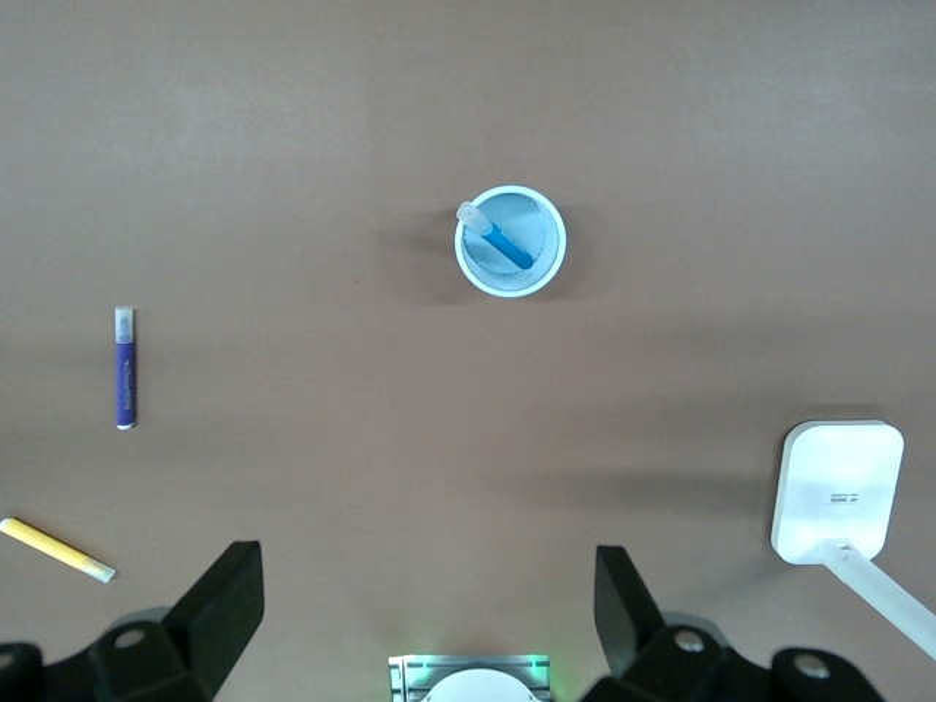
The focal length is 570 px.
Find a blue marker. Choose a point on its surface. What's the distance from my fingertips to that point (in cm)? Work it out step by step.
Where the fingertips would meet: at (434, 559), depth ≈ 16.4 cm
Blue marker: at (125, 357), depth ≈ 58.1 cm
Ahead = object depth - fingertip depth = 58.1 - 16.4 = 41.7 cm
Right of the fingertips ≈ -34.7 cm
Down from the fingertips ≈ -5.5 cm
Total distance = √(ahead² + right² + down²) = √(41.7² + (-34.7)² + (-5.5)²) = 54.5 cm
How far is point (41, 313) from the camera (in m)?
0.58
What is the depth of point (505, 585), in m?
0.66
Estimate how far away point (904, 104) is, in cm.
51.8
